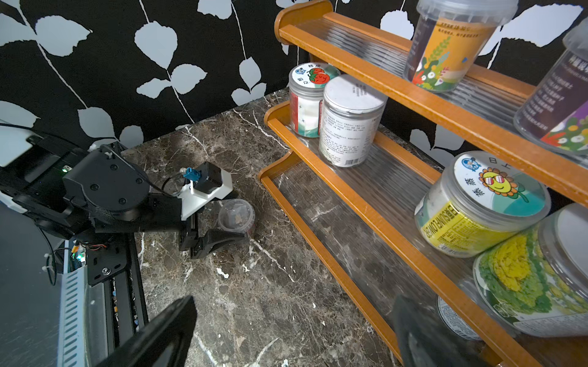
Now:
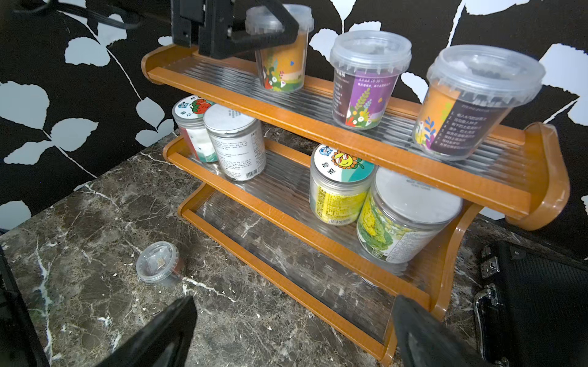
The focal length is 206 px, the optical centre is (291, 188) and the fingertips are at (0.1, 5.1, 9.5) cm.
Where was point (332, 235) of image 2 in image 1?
[437, 263]
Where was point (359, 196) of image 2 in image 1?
[502, 234]
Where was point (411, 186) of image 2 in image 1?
out of view
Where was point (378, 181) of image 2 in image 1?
[560, 229]
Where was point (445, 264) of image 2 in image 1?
out of view
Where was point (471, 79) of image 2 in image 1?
out of view
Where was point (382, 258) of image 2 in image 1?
[507, 318]
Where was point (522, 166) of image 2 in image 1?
out of view
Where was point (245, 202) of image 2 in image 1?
[339, 190]
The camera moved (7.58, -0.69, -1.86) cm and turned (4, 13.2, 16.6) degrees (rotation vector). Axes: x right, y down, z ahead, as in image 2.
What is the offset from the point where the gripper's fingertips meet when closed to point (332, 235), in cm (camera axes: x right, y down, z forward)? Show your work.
Match in image 1: (437, 263)
Lens distortion: small
With the camera's turn undone = (437, 263) rotated by (-4, -13.2, -16.6) degrees = (392, 235)
Shift in x = 392 - 332 = 60 px
Pixels from centre = 392 - 291 = 101 px
Depth = (focal length * move right - pixels from centre * move ahead) / shift = (206 * 7.58 - 101 * (-1.86)) / 60 = (1561.48 - (-187.86)) / 60 = 1749.34 / 60 = 29.2 cm
Right of the camera ~ 5.8 cm
Down from the camera ~ 6.3 cm
Offset = (right, down, depth) - fingertips = (5.8, 6.3, 29.2) - (0.1, 5.1, 9.5) = (5.7, 1.2, 19.7) cm
Between the fingers? no
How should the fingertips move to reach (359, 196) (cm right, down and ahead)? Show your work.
Match in image 1: (502, 234)
Lens distortion: small
With the camera's turn undone = (502, 234) rotated by (-4, -13.2, -16.6) degrees = (429, 194)
Shift in x = 429 - 359 = 70 px
Pixels from centre = 429 - 291 = 138 px
Depth = (focal length * move right - pixels from centre * move ahead) / shift = (206 * 7.58 - 138 * (-1.86)) / 70 = (1561.48 - (-256.68)) / 70 = 1818.16 / 70 = 26.0 cm
Right of the camera = (x - centre x) * depth / focal length = (359 - 291) * 26.0 / 206 = 8.6 cm
Down from the camera = (y - centre y) * depth / focal length = (196 - 188) * 26.0 / 206 = 1.0 cm
Offset = (right, down, depth) - fingertips = (8.6, 1.0, 26.0) - (0.1, 5.1, 9.5) = (8.5, -4.1, 16.5) cm
Between the fingers? no
